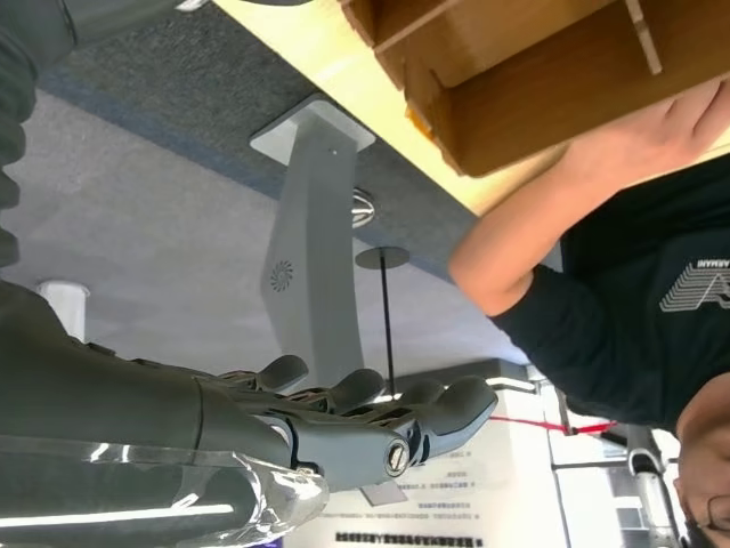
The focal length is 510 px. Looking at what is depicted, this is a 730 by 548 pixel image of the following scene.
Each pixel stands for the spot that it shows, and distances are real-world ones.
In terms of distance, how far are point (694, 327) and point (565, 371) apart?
0.21 meters

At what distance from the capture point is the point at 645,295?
2.522ft

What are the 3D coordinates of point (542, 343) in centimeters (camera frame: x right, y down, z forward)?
(24.3, 9.5, 70.8)

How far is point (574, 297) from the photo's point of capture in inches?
27.73

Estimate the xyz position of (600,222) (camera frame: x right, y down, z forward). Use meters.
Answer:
(0.379, -0.084, 0.833)

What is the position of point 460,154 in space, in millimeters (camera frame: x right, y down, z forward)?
(50, -63, 272)

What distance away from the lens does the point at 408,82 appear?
0.25 meters

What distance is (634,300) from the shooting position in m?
0.77

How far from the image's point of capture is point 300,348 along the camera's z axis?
4.081 ft

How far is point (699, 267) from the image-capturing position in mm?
766

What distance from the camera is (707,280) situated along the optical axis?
76.8cm

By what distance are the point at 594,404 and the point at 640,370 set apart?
0.269ft

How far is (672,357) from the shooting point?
75.6cm

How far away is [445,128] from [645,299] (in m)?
0.63

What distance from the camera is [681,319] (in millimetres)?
763
